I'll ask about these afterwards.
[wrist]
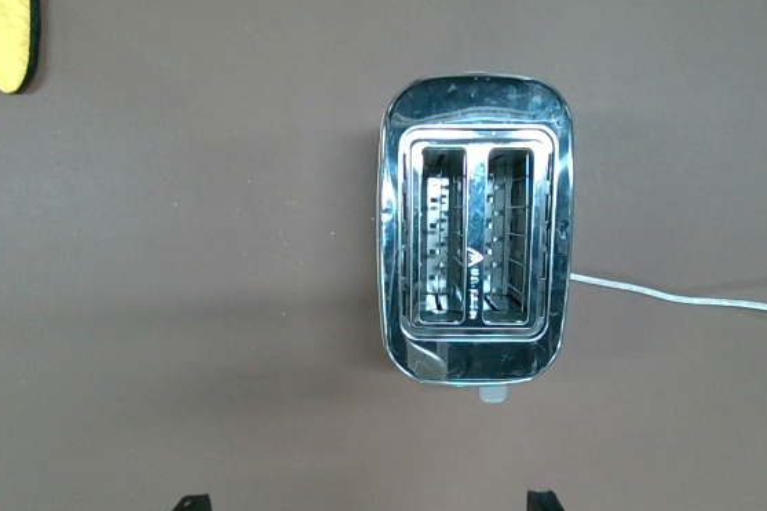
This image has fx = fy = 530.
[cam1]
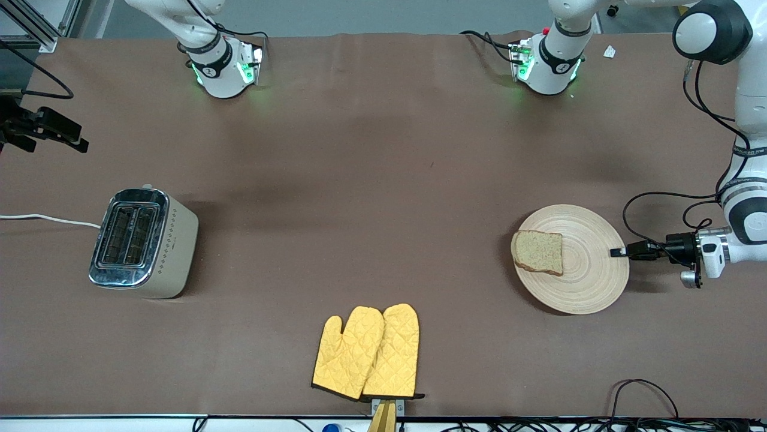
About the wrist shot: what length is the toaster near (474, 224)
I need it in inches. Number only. 9.5
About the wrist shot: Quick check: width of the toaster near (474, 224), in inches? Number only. 6.1
